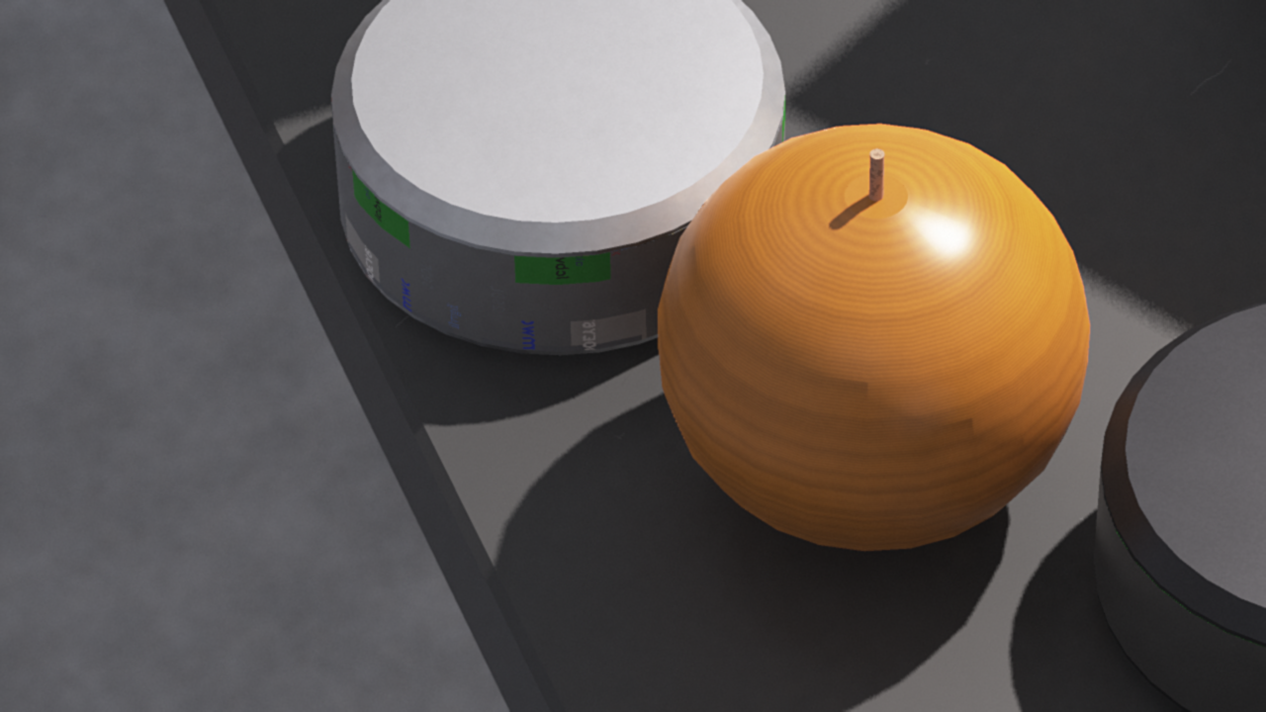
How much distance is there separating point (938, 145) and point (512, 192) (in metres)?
0.085

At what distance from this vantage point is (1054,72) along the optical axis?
3.364 feet

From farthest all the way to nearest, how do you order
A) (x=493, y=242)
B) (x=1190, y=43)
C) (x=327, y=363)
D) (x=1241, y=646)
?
(x=327, y=363) > (x=1190, y=43) > (x=493, y=242) > (x=1241, y=646)

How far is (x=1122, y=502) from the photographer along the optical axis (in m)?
0.904

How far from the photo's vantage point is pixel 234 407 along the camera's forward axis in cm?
221.6

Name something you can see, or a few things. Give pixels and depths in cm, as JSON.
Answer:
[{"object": "can", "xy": [543, 156], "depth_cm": 96.2}]

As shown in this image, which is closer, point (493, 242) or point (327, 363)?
point (493, 242)

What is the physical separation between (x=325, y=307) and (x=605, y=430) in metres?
0.077

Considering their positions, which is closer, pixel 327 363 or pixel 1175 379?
pixel 1175 379

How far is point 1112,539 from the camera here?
0.907 metres

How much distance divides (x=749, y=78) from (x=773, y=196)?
0.071m

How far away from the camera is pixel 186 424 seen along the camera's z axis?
87.01 inches

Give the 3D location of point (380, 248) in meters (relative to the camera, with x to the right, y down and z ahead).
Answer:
(-0.047, -0.020, 0.972)

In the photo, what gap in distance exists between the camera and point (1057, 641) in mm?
926

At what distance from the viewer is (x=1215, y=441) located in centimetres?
91.0

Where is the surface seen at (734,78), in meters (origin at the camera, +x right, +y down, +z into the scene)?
(0.019, -0.052, 0.975)

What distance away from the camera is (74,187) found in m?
2.309

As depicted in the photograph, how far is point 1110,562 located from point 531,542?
107 millimetres
